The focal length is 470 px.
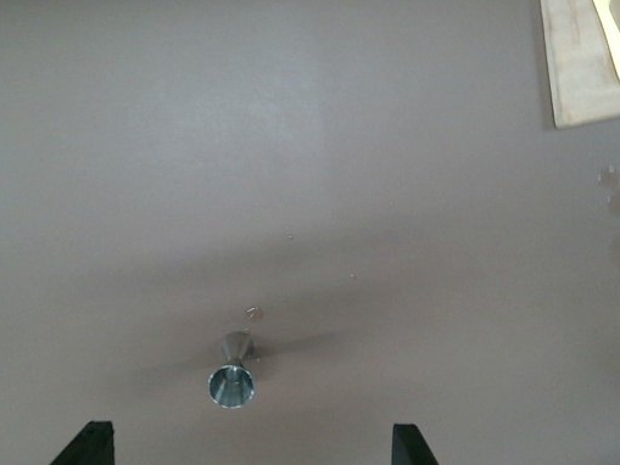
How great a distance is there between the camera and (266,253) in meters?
0.58

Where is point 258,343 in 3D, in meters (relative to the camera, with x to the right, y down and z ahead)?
(-0.065, 0.142, 0.594)

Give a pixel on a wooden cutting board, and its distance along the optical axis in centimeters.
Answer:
[580,78], 56.5 centimeters

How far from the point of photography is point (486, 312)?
0.62 metres

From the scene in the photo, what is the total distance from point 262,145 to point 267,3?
15.5 centimetres

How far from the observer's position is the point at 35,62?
0.51 metres

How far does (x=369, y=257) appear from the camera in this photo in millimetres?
591

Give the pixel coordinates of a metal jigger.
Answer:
(232,381)

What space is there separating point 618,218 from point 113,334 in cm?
65.3

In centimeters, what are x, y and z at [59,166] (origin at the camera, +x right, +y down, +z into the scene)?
(-29.0, -7.7, 53.3)

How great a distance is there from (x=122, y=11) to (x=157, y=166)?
0.560 feet

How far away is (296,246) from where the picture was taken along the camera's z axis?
57.8cm

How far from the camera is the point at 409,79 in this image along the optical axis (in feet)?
1.84

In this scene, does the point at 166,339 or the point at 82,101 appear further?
the point at 166,339

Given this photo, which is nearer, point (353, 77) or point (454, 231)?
point (353, 77)

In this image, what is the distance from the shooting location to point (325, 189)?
1.875 feet

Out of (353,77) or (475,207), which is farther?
(475,207)

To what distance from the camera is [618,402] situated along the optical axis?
0.66 meters

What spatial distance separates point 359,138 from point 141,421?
1.489 feet
